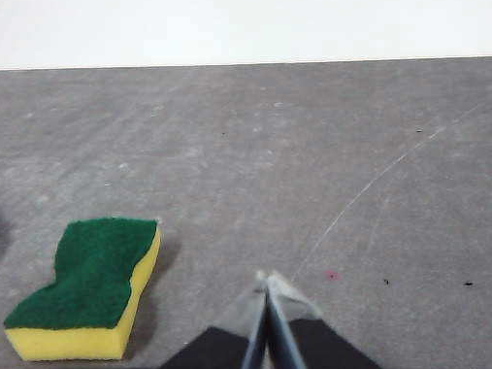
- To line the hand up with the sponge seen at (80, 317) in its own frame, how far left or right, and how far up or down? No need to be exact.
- 11 cm left, 8 cm down.
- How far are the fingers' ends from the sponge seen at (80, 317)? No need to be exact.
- 16 cm.
